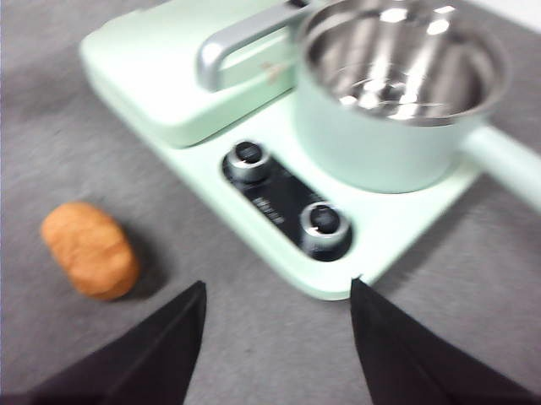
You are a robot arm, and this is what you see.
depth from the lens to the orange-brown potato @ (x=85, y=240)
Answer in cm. 29.4 centimeters
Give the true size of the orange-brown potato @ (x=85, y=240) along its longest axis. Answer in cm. 9.1 centimeters
